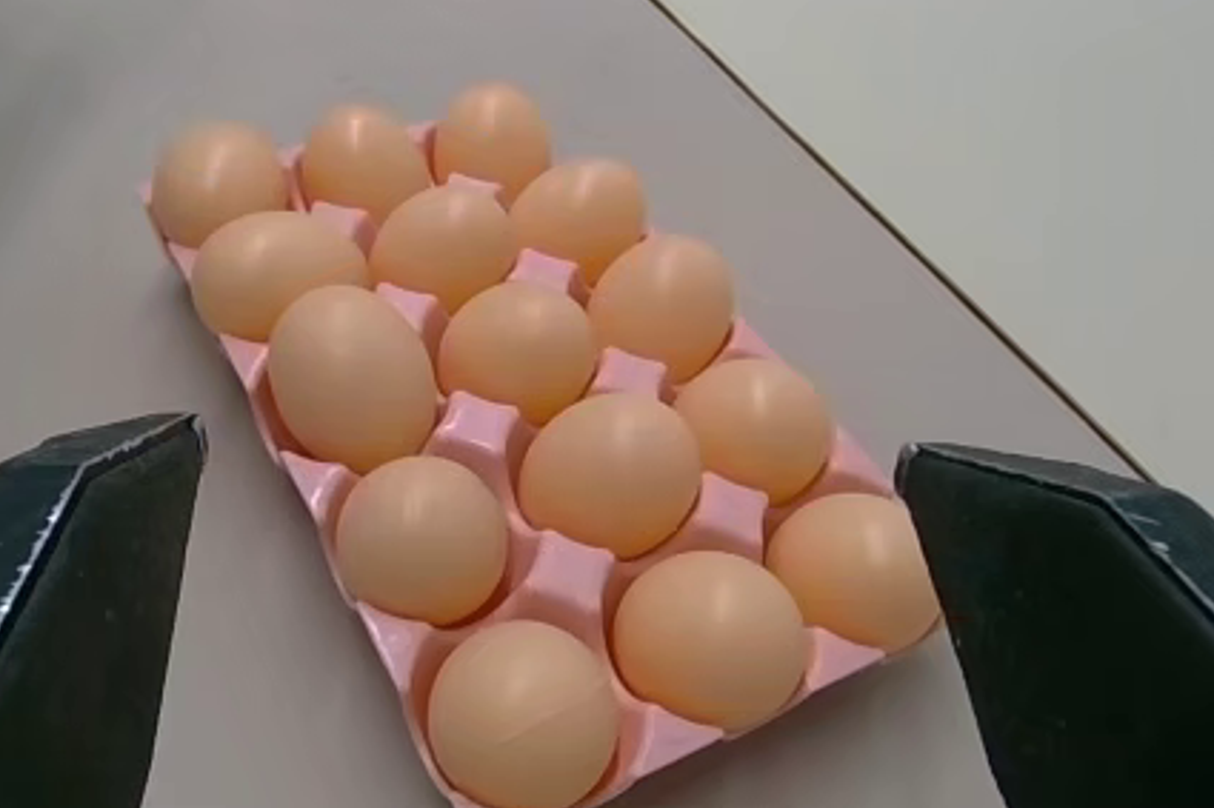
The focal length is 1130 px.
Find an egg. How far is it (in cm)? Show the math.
Pixel: (524, 715)
Endpoints: (437, 675), (610, 762)
Apparent size = sqrt((610 - 437)**2 + (762 - 675)**2) = 194 px
True size ~ 3.8 cm
Depth = focal length * true size / apparent size = 1130 * 3.8 / 194 = 22.1 cm
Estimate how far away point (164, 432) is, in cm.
9.2
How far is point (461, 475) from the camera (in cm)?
25.5
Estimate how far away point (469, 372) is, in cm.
28.9
